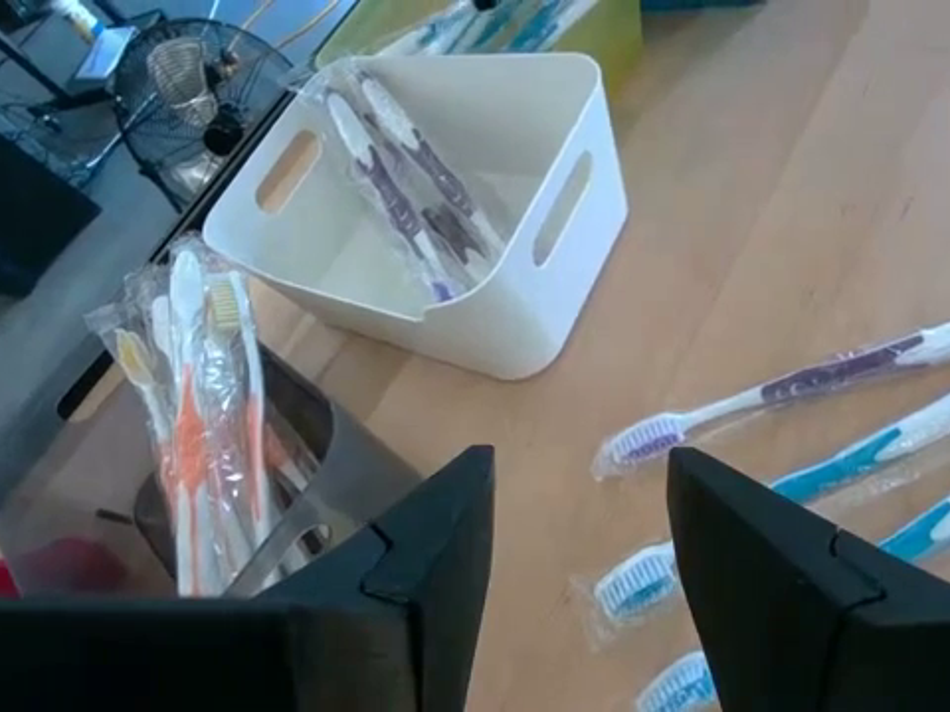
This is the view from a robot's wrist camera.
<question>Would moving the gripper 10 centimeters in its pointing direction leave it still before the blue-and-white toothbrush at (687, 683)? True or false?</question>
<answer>False</answer>
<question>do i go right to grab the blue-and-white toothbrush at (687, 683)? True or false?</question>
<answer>True</answer>
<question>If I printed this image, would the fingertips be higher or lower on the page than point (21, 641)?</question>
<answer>In the image, the fingertips appear higher than point (21, 641).</answer>
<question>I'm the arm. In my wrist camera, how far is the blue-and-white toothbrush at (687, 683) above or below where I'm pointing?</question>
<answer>A correction of 12.5 centimeters down.</answer>
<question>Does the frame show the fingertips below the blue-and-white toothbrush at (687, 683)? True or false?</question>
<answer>False.</answer>
